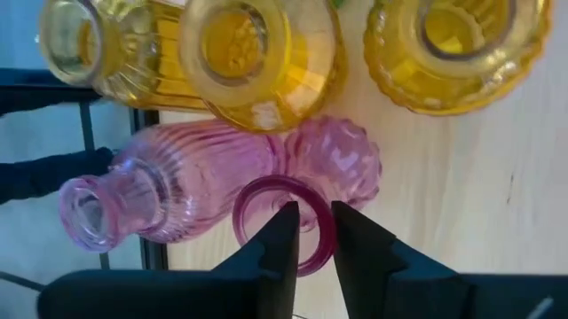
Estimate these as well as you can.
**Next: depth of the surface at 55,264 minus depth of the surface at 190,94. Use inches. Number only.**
70.0

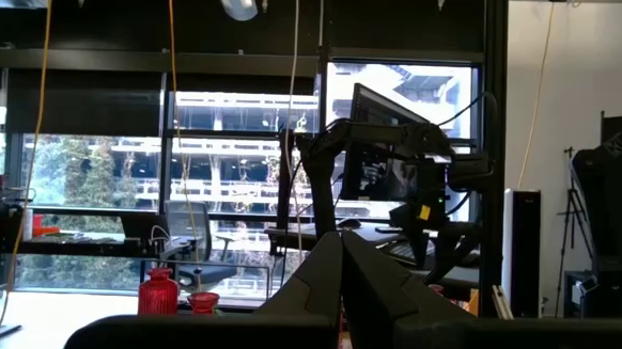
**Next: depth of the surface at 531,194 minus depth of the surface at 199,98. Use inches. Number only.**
-65.7

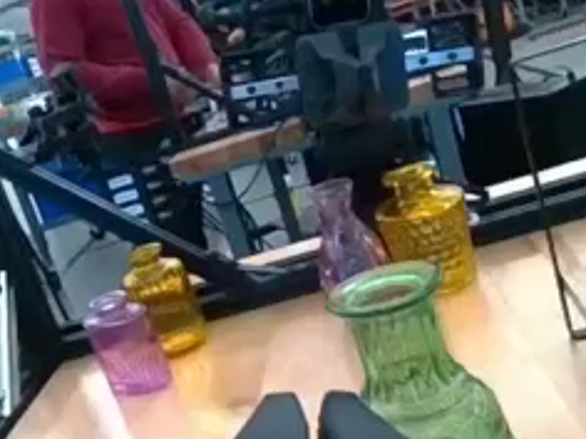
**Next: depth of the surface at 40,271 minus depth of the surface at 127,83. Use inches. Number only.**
-55.7

